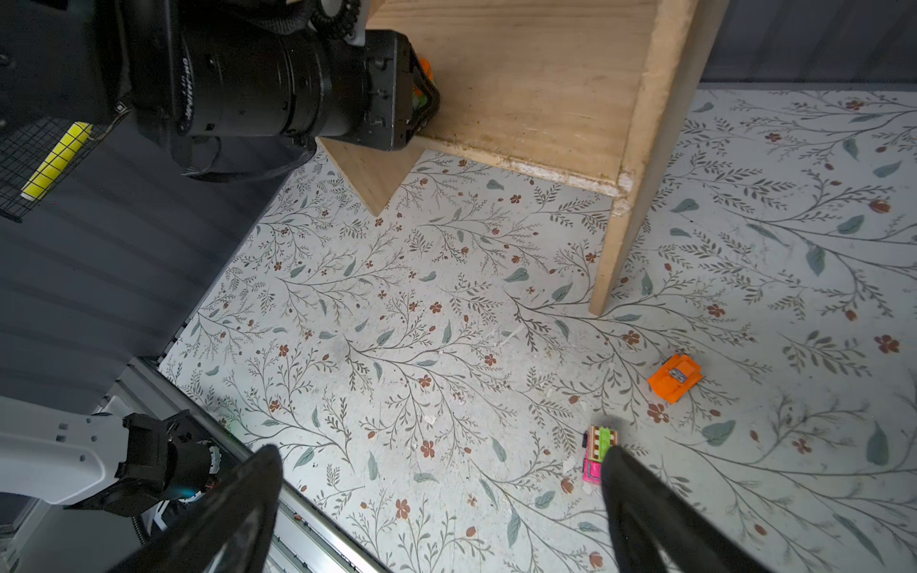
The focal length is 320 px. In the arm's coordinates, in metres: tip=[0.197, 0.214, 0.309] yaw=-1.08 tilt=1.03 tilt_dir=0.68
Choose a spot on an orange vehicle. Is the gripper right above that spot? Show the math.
Orange vehicle: pixel (675, 377)
Where the gripper would land: (525, 475)
Gap right in the image ≈ 0.157 m
Gap up in the image ≈ 0.076 m
Image right, in the arm's axes = (cos(yaw), sin(yaw)) = (cos(-1.08), sin(-1.08)) = (0.471, -0.882)
Image up, in the arm's axes = (-sin(yaw), cos(yaw)) = (0.882, 0.471)
Move = gap right · image right + gap up · image up = 0.157 · (0.471, -0.882) + 0.076 · (0.882, 0.471) = (0.141, -0.103) m
Goal = tip + move = (0.197, 0.214) + (0.141, -0.103) = (0.338, 0.111) m
Distance to move = √(0.141² + (-0.103)²) = 0.175 m
Lined up (within 0.02 m)? 0.175 ≥ 0.02, so no
